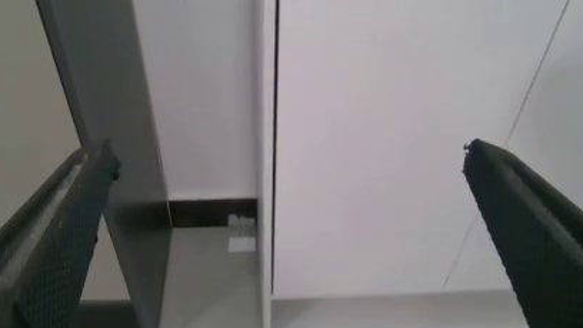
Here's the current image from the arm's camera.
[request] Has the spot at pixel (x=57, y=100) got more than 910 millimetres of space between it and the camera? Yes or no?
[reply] No.
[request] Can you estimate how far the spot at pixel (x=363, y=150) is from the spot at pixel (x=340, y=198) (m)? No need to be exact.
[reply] The distance is about 0.07 metres.
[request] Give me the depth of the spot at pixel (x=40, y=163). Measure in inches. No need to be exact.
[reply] I'd estimate 17 inches.
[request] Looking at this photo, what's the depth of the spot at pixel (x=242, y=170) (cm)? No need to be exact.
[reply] 79 centimetres.
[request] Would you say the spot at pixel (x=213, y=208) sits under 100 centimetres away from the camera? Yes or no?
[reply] Yes.
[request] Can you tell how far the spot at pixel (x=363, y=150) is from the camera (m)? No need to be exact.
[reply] It's 0.47 metres away.
